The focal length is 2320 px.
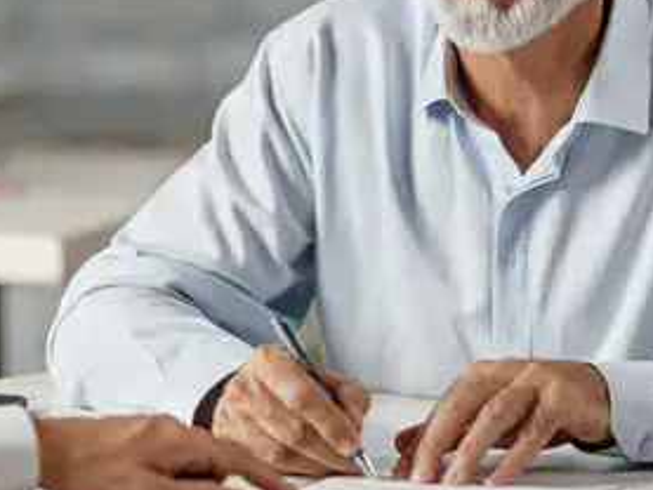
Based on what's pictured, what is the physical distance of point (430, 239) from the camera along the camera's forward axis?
2.30 meters

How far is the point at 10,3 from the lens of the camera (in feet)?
16.2

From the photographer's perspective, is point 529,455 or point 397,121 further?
point 397,121

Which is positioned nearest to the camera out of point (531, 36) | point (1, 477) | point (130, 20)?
point (1, 477)

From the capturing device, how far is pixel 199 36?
4.89 meters

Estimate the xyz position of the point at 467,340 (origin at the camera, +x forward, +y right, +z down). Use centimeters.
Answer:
(228, 14, 9)

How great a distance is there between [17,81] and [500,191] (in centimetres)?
283

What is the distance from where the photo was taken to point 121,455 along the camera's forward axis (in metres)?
1.72

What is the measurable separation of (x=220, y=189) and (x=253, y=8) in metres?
2.57

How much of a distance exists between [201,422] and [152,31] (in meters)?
2.99

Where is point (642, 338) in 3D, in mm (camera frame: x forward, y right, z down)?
(2225, 303, 90)

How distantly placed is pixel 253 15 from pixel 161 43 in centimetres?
21

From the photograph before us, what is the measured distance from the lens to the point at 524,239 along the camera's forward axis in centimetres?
225

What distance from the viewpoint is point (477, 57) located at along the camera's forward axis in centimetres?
230

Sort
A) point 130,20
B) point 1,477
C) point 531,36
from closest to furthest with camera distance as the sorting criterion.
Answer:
1. point 1,477
2. point 531,36
3. point 130,20

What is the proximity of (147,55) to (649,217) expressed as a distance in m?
2.81

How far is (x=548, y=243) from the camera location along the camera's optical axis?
2.24 meters

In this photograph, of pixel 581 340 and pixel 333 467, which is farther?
pixel 581 340

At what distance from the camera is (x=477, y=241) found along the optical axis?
2273 mm

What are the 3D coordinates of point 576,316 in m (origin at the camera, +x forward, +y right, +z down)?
(2.24, 0.24, 0.07)

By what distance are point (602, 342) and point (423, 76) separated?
0.32m

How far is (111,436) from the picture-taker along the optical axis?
1.73 m
